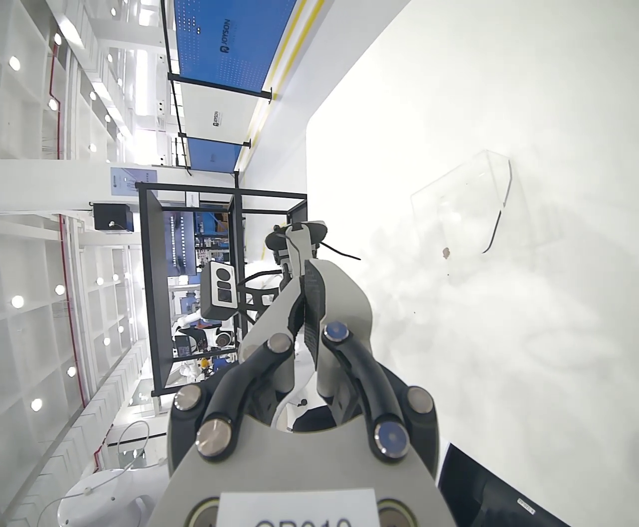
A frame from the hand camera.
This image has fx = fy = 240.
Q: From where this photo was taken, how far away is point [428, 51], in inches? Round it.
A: It's about 12 inches away.
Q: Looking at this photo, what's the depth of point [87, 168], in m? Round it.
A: I'd say 3.17 metres.
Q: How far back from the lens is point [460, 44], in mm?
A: Looks like 255 millimetres.
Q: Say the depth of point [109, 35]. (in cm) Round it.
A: The depth is 332 centimetres.
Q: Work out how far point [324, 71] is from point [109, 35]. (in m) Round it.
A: About 4.18 metres apart.
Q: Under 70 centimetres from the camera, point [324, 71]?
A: No.
